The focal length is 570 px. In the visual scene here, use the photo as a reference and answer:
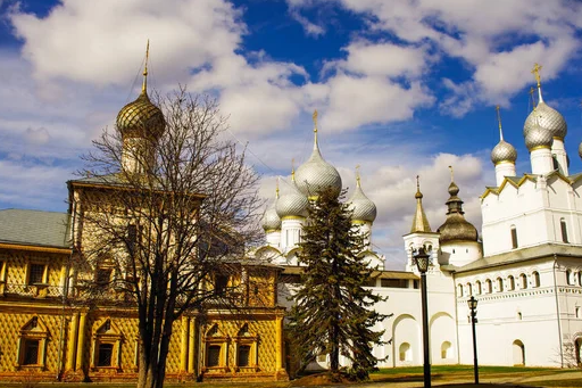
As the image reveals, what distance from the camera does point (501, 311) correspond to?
124ft

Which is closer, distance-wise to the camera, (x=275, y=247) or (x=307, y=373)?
(x=307, y=373)

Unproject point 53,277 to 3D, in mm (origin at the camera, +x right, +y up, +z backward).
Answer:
(-10766, -3772, -25717)

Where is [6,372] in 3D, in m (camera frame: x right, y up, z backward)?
(-11.72, -7.35, -23.27)

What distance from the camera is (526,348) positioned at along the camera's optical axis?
34.9 metres

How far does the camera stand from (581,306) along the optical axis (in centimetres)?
3389

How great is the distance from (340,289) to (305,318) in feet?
6.64

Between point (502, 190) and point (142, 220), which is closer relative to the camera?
point (142, 220)

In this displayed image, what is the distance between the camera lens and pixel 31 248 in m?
25.1

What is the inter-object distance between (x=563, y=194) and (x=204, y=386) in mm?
28264

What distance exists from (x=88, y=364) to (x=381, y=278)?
2226cm

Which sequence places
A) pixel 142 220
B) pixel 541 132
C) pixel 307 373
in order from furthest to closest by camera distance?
pixel 541 132
pixel 307 373
pixel 142 220

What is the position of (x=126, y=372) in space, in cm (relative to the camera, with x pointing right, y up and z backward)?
(-729, -792, -2509)

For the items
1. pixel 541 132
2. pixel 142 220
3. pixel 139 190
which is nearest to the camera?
pixel 139 190

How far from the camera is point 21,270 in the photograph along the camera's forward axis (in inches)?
993

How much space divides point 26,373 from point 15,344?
4.34 ft

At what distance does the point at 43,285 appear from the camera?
25.0m

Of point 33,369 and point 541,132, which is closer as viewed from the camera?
point 33,369

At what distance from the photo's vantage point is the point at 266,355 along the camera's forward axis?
91.5 feet

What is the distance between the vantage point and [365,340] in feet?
76.7

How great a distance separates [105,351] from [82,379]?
151cm

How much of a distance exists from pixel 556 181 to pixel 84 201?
32062mm

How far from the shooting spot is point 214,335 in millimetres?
27132
